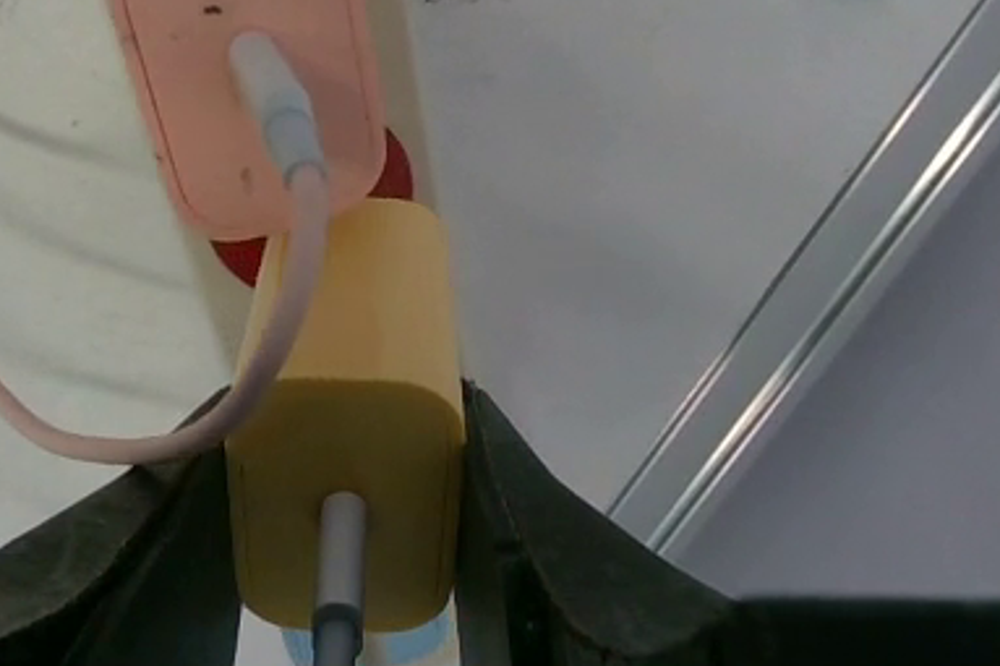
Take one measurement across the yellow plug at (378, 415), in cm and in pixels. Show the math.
Real size ≈ 2.4 cm
Edge pixels: (258, 411), (464, 418)
Apparent size = √((464 − 258)² + (418 − 411)²) = 206 px
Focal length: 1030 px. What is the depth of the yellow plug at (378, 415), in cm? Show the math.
Distance from the camera = focal length × real size ÷ apparent size = 1030 × 2.4 ÷ 206 = 12.0 cm
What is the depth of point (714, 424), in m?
0.308
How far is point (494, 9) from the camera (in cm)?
20.4
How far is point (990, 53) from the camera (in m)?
0.262
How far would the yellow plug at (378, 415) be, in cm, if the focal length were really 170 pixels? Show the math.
Distance from the camera = focal length × real size ÷ apparent size = 170 × 2.4 ÷ 206 = 2.0 cm
